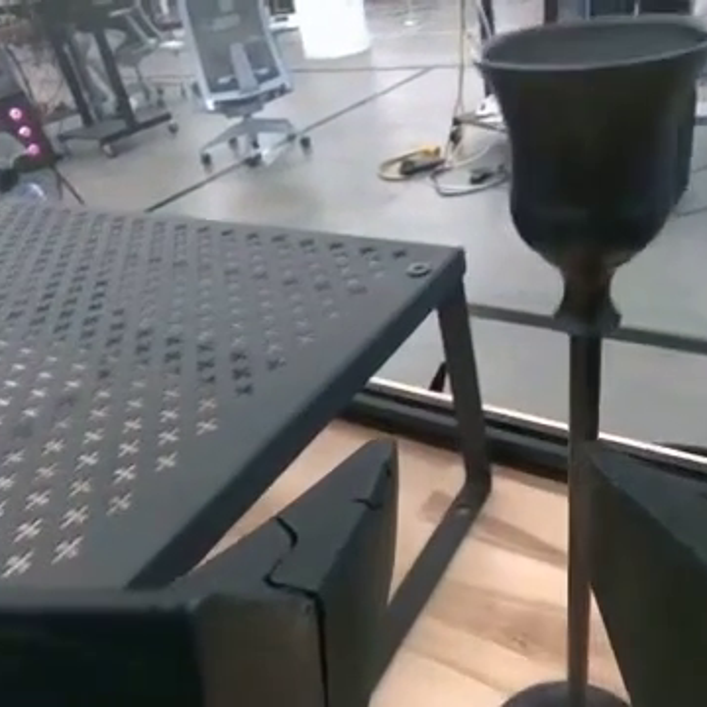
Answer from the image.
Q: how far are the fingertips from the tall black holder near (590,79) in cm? 6.2
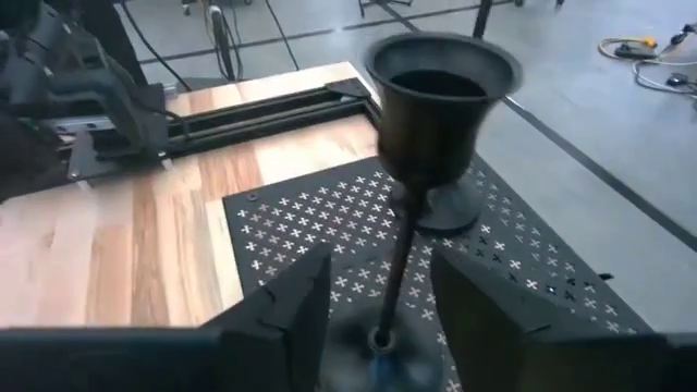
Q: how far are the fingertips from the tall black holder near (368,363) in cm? 11.2
